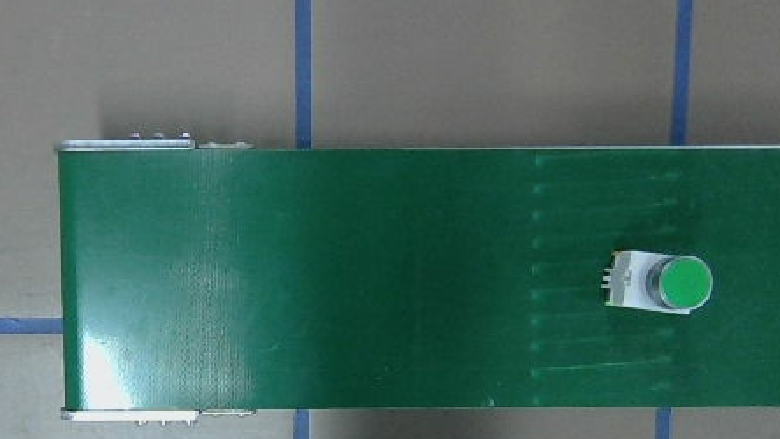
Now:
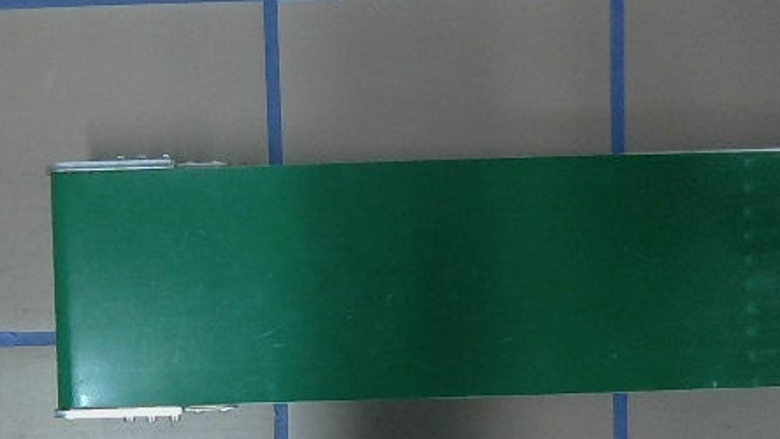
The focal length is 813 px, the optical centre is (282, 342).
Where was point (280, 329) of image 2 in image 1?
[305, 330]
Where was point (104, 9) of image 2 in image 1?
out of view
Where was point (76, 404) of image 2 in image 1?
[84, 406]
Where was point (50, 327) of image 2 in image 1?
[55, 314]
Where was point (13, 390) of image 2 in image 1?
[15, 380]
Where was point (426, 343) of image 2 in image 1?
[463, 349]
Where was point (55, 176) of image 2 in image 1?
[63, 155]
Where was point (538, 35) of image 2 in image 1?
[597, 6]
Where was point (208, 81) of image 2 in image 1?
[230, 48]
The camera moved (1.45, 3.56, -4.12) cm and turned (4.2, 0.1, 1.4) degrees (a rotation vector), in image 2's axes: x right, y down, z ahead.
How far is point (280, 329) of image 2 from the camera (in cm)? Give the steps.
Same point in image 1: (305, 330)
Lens distortion: small
Corrected for the turn = (305, 330) rotated by (-4.2, -0.1, -1.4) degrees = (304, 389)
Parallax in y = 389 - 329 = 60 px
Pixels from centre = 389 - 342 = 47 px
Depth = (focal length * move down - pixels from centre * move ahead) / parallax = (813 * 3.56 - 47 * (-4.12)) / 60 = (2894.28 - (-193.64)) / 60 = 3087.92 / 60 = 51.5 cm
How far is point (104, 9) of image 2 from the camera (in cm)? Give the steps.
Same point in image 1: out of view, so can't triangulate
Depth by eye ~ 58.3 cm
